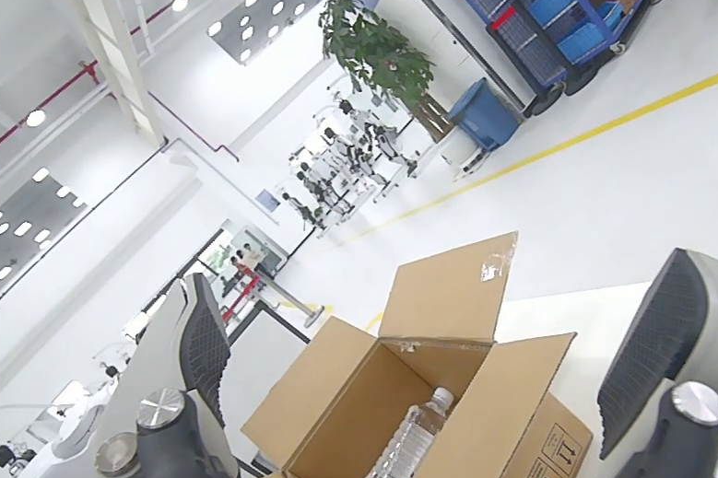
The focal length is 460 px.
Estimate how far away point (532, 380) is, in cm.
34.3
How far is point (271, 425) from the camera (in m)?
0.651
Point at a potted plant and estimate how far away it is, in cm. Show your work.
Location: (373, 52)
Endpoints: (371, 89), (408, 39)
Size in the image = √((408 − 371)² + (89 − 39)²) = 62 px
Physical size ≈ 48.8 cm
Distance = focal length × physical size ÷ size in the image = 460 × 48.8 ÷ 62 = 362.1 cm
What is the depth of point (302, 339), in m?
1.251
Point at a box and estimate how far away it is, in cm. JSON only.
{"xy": [496, 458], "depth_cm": 31.9}
